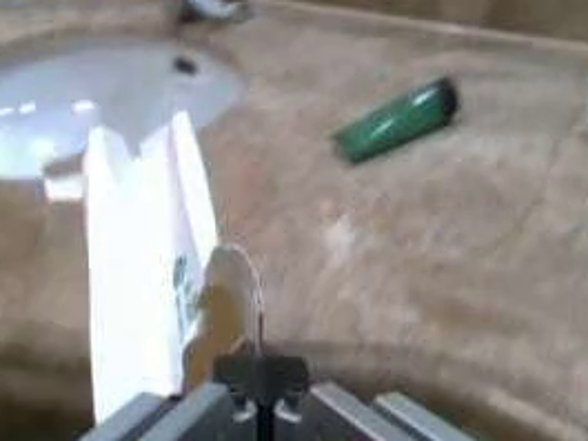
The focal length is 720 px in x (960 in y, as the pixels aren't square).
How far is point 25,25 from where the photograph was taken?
0.99 m

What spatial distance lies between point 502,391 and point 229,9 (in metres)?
0.60

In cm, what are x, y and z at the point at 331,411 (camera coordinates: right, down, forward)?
(0.8, 3.1, 16.5)

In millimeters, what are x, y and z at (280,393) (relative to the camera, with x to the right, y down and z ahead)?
(-4, 31, 180)

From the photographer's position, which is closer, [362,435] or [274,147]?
[362,435]

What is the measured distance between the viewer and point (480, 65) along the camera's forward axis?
26.35 inches

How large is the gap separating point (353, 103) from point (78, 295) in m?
0.29

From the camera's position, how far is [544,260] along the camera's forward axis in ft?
1.41

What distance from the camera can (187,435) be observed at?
150 mm

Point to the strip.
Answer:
(145, 273)

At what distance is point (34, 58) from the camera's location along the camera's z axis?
93.3 cm

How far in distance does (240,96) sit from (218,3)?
8.62 inches

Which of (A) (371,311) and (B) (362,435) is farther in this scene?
(A) (371,311)

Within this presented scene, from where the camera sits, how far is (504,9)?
2.328 feet

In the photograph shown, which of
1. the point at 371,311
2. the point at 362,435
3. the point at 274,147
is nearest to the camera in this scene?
the point at 362,435

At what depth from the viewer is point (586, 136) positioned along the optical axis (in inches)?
21.28

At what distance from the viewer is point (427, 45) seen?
727 mm

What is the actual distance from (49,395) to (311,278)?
6.60 inches
